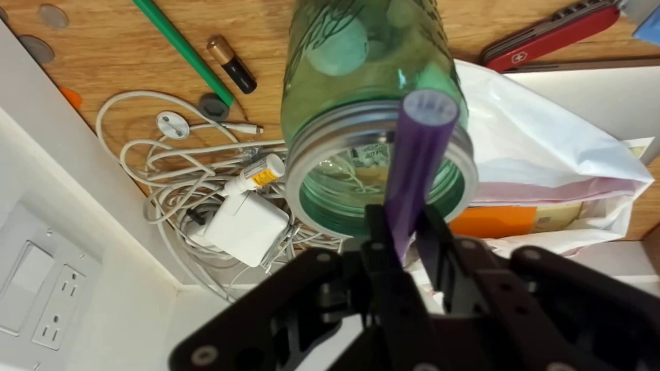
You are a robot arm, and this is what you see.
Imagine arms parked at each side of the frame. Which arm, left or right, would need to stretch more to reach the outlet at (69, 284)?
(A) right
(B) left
(A)
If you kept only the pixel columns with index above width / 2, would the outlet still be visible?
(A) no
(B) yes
(A)
